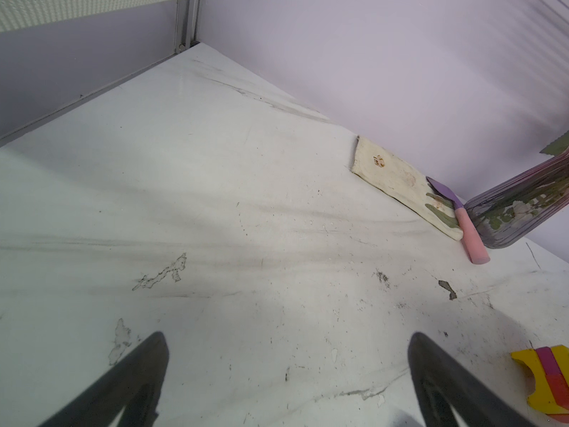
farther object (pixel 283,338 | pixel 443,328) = pixel 443,328
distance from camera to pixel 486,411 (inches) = 2
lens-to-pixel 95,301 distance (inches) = 7
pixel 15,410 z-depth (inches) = 6
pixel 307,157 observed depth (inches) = 15
